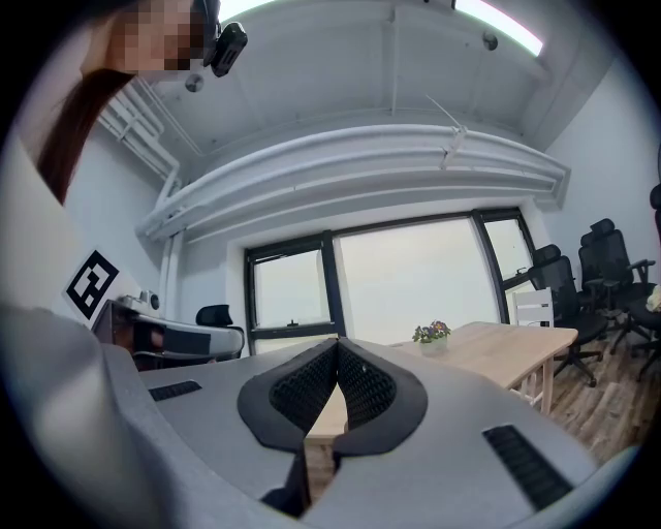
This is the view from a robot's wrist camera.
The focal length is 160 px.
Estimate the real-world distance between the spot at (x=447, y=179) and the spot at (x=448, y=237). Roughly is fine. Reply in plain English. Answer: About 0.6 m.
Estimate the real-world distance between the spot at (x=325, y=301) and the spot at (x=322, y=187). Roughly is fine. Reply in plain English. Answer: About 1.0 m.
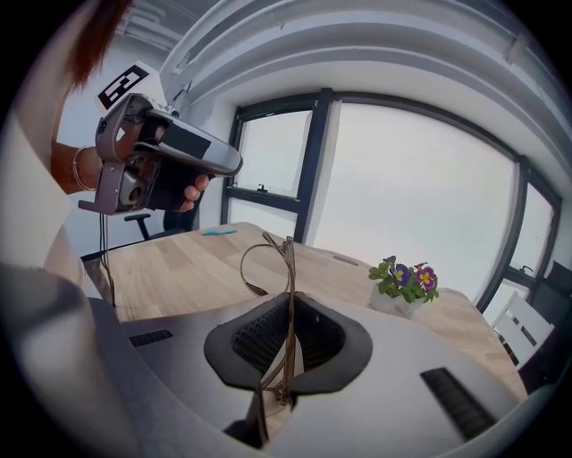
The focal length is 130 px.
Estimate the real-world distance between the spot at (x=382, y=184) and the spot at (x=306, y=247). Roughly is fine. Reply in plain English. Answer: About 0.7 m.
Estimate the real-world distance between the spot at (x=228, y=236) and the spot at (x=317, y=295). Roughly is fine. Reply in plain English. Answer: About 0.5 m.
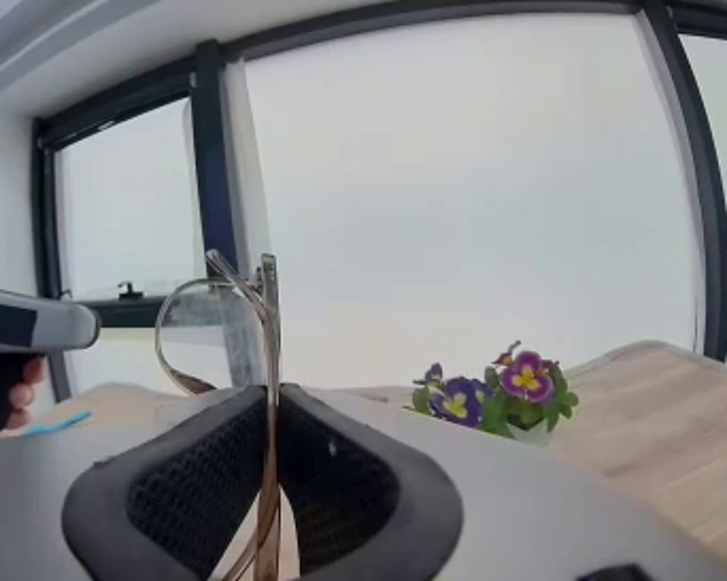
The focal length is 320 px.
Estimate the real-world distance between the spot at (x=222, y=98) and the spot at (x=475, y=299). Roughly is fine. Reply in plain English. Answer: About 1.0 m.
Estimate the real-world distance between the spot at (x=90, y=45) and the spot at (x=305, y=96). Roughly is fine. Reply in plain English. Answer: About 0.7 m.
